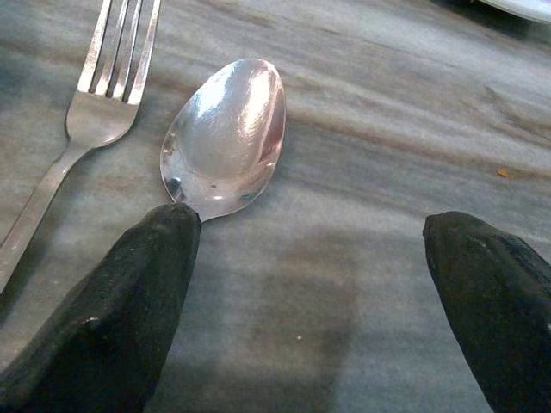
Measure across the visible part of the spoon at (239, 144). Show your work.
Physical size ≈ 4.0 cm
Edges: (185, 105), (274, 169)
Size in pixels = √((274 - 185)² + (169 - 105)²) = 110 px
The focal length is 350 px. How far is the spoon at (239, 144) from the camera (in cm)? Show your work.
Distance = focal length × physical size / size in pixels = 350 × 4.0 / 110 = 12.7 cm
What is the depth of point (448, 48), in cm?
23.3
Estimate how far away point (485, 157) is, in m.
0.176
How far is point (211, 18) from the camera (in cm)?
17.3
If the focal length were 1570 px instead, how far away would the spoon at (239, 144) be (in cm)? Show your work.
Distance = focal length × physical size / size in pixels = 1570 × 4.0 / 110 = 57.1 cm
